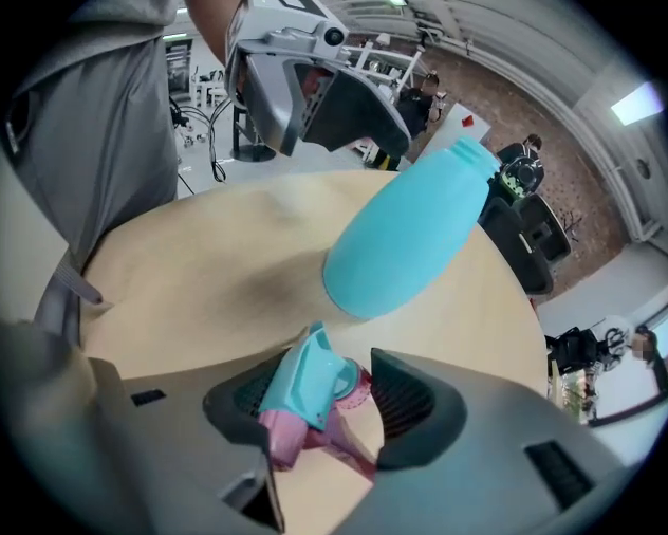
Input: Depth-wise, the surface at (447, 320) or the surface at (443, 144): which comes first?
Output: the surface at (447, 320)
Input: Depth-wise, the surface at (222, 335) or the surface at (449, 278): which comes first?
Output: the surface at (222, 335)
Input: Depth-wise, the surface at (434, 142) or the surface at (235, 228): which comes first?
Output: the surface at (235, 228)
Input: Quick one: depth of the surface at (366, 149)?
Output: roughly 2460 mm
